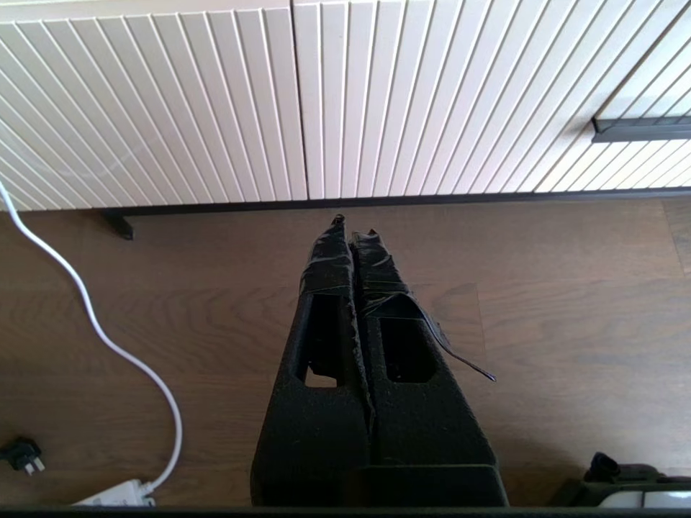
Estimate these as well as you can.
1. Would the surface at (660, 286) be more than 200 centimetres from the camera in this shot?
Nope
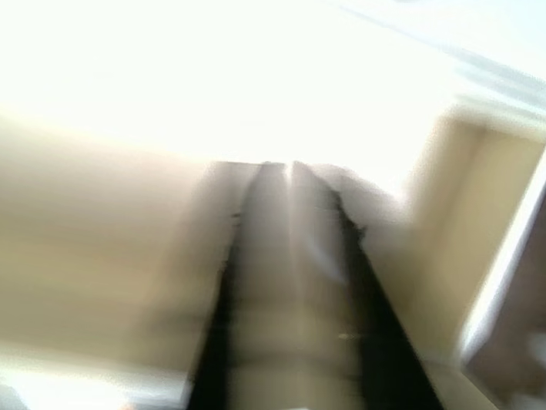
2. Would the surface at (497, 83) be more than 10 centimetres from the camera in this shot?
Yep
